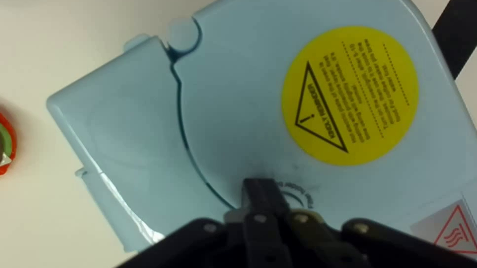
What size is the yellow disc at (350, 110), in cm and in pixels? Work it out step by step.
True size ≈ 6.5 cm
Edge pixels: (350, 26), (350, 165)
Size in pixels = 165 − 26 = 139 px
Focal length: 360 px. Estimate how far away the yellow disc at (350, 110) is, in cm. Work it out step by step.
Depth = focal length × true size ÷ size in pixels = 360 × 6.5 ÷ 139 = 16.8 cm
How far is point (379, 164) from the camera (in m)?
0.176
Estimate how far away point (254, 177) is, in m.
0.175
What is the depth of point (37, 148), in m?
0.386
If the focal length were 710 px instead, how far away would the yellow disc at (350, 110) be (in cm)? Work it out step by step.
Depth = focal length × true size ÷ size in pixels = 710 × 6.5 ÷ 139 = 33.2 cm
